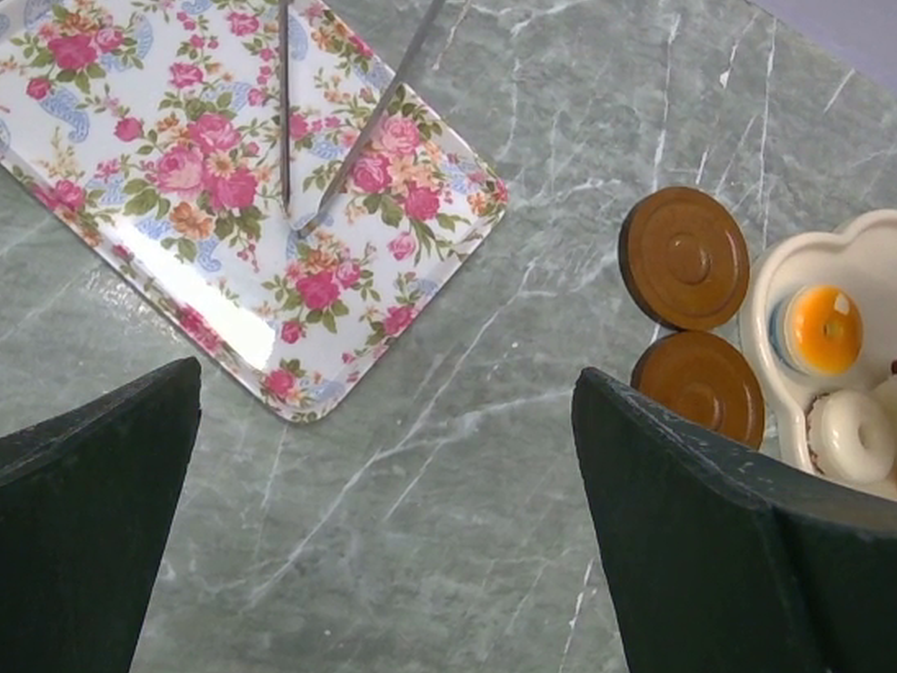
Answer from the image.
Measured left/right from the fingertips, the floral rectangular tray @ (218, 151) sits 115 mm left.
